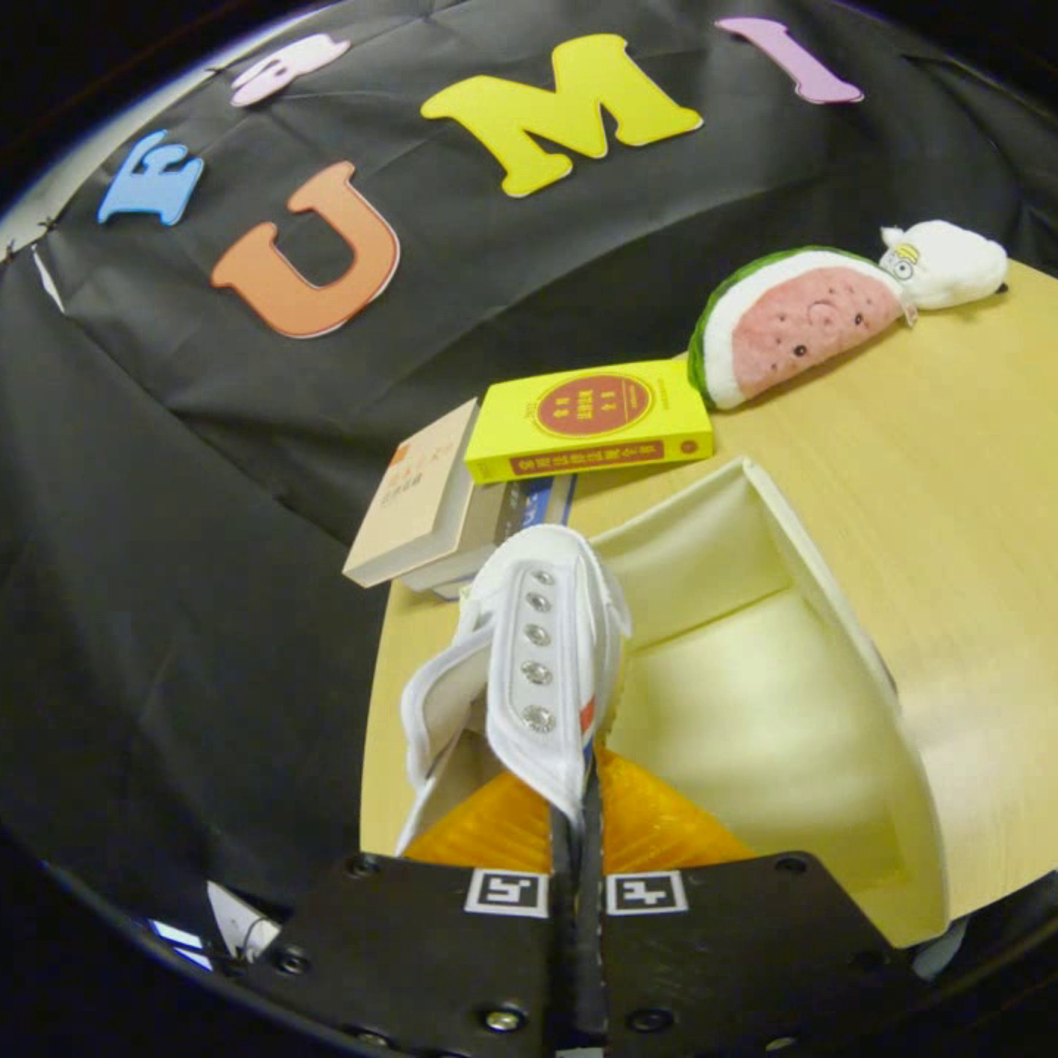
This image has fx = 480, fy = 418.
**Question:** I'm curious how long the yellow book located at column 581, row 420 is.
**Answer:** 0.260 metres.

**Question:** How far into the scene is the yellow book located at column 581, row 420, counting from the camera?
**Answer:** 0.499 metres.

